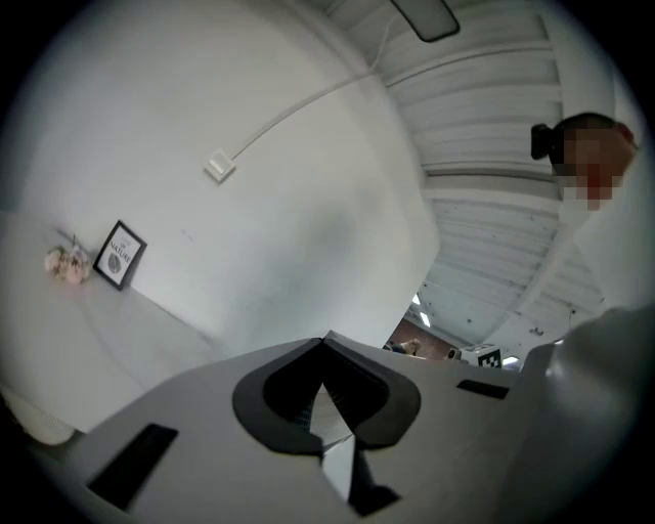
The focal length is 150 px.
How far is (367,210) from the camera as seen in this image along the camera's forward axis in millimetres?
893

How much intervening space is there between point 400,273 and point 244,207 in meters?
1.273

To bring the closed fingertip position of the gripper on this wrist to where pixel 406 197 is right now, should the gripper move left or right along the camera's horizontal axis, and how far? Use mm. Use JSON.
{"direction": "right", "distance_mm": 623}

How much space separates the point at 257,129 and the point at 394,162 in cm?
89.7

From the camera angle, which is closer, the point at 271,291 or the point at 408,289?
the point at 271,291

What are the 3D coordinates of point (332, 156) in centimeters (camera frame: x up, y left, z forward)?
(52.9, -2.4, 67.7)

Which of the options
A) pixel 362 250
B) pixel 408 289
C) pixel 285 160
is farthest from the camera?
pixel 408 289

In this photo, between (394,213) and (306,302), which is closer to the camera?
(306,302)

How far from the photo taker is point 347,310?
102.2 cm

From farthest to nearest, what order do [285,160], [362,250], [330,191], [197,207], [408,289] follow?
[408,289] > [362,250] > [330,191] > [285,160] > [197,207]

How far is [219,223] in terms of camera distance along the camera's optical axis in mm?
509

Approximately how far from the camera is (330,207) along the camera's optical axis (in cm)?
75.0

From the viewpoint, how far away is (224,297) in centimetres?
58.3

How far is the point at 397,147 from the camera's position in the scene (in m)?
0.915

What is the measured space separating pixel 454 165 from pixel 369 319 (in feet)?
4.947

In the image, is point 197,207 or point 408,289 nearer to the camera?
point 197,207

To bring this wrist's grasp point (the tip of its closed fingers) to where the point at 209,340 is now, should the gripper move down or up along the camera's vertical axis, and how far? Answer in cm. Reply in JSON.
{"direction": "down", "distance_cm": 30.2}

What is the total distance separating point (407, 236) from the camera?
1217 mm

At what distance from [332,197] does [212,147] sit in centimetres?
56.2

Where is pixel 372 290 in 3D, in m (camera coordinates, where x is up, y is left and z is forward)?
(-0.206, -0.333, 1.115)

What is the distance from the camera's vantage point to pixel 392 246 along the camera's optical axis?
1.118m

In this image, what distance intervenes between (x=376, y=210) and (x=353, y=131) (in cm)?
48.6

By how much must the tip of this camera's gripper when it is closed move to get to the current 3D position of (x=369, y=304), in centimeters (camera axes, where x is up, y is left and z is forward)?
(-27.2, -32.2, 103.9)

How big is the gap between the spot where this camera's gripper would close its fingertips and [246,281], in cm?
62.5

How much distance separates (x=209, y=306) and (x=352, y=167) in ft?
3.194

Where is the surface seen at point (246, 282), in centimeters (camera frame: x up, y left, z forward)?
(-8.9, 35.1, 62.2)

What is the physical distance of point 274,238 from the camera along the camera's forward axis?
2.114ft
